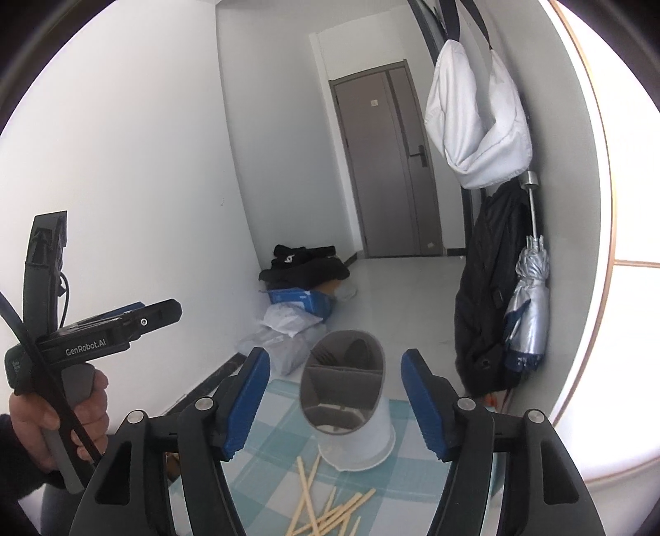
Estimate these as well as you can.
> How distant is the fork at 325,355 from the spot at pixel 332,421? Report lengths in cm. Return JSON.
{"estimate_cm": 9.2}
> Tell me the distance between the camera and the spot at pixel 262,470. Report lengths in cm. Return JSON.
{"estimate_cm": 30.5}
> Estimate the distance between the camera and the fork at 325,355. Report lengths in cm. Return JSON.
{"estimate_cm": 33.4}
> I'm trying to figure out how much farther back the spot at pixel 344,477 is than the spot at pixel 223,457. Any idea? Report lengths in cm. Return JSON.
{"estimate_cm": 22.0}
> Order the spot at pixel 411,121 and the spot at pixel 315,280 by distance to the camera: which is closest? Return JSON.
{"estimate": "spot at pixel 315,280"}
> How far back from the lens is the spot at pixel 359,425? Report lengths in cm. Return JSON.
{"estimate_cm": 25.1}
